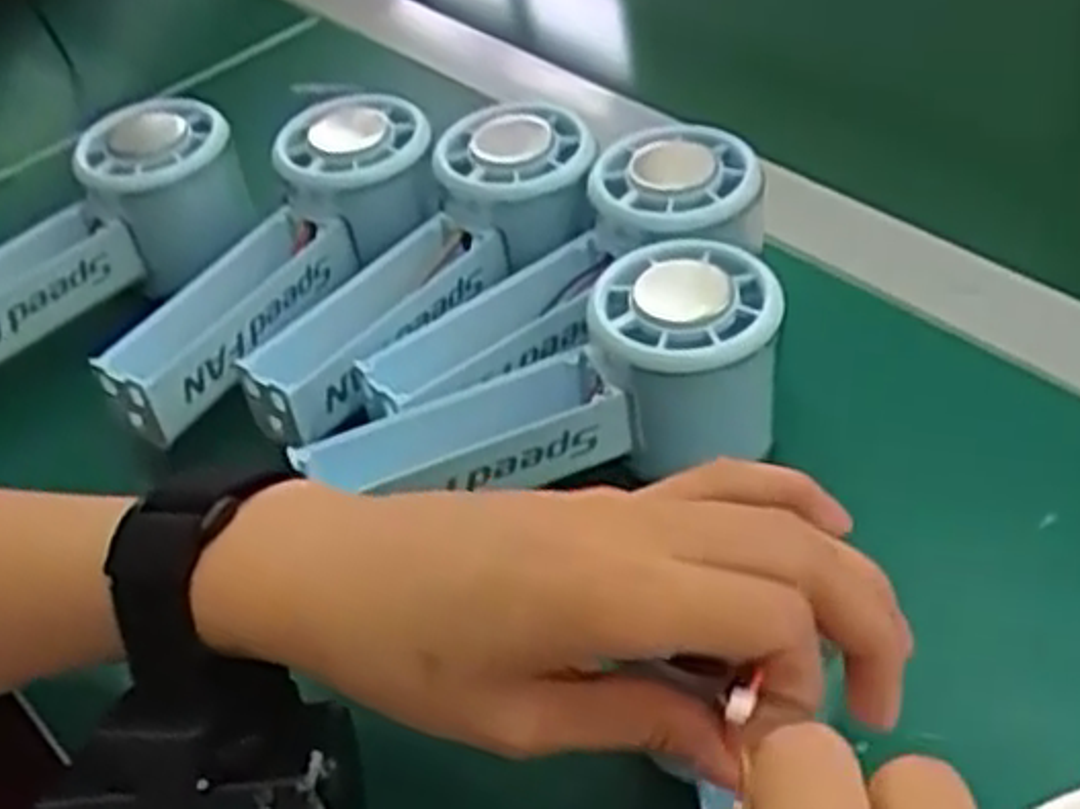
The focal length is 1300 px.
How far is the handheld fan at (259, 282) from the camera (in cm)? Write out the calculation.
Edges: (105, 393), (423, 112)
Physical size ≈ 14.6 cm
Size in the image = √((423 - 105)² + (393 - 112)²) = 424 px
Distance = focal length · physical size / size in the image = 1300 · 14.6 / 424 = 44.8 cm
